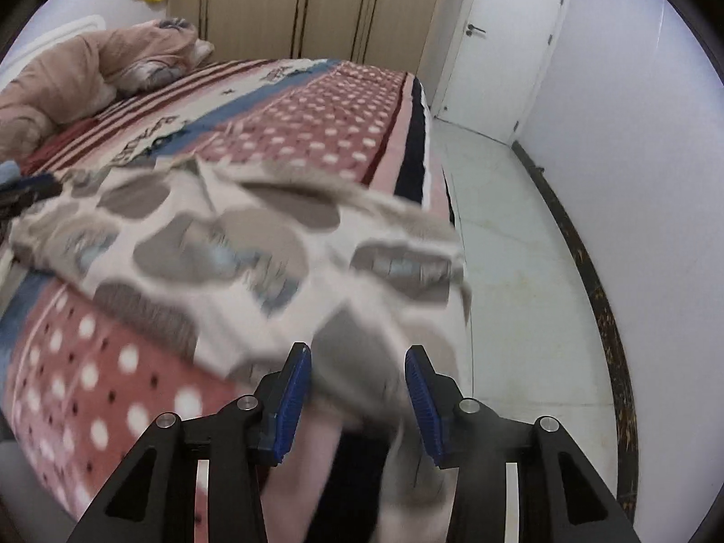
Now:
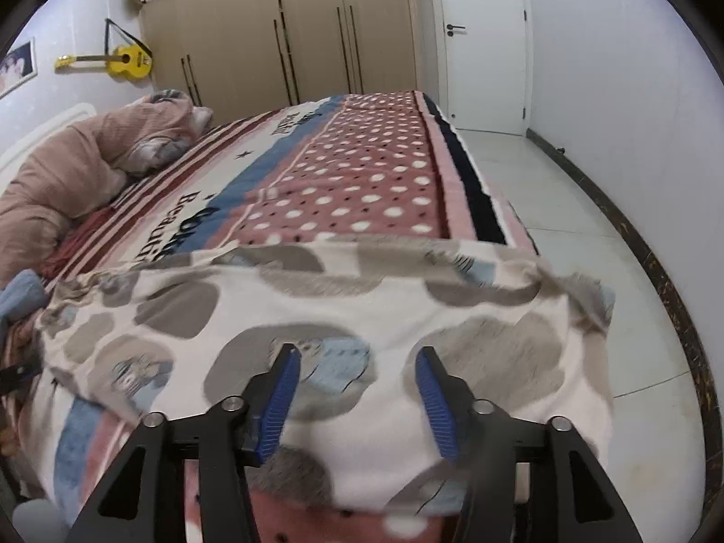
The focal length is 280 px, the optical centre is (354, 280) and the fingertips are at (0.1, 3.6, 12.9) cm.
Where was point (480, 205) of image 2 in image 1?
[412, 172]
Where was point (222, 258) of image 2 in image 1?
[181, 165]
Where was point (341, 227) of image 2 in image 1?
[282, 160]
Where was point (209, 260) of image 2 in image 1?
[169, 165]
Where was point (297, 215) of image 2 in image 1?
[251, 147]
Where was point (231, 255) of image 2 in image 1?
[188, 164]
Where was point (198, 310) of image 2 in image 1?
[149, 201]
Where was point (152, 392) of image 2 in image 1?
[96, 253]
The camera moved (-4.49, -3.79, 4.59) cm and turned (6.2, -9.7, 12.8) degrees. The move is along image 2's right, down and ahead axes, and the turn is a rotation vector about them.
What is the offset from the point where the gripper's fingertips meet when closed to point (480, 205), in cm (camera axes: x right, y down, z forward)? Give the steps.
In image 1: (412, 172)
Lens distortion: too large to triangulate
Depth ≈ 30.5 cm
Right of the camera ≈ 15.1 cm
Down from the camera ≈ -9.1 cm
Offset = (right, down, depth) - fingertips = (15.1, -9.1, 30.5) - (0.1, 3.6, 12.9) = (15.0, -12.7, 17.6) cm
Would closing now pinch that exact spot? no
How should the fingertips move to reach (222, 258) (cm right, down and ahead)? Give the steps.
In image 1: (181, 165)
Lens distortion: too large to triangulate
Depth ≈ 24.9 cm
Right of the camera ≈ -12.8 cm
Down from the camera ≈ -2.2 cm
Offset = (right, down, depth) - fingertips = (-12.8, -2.2, 24.9) - (0.1, 3.6, 12.9) = (-12.9, -5.8, 12.0) cm
Would closing now pinch that exact spot? no
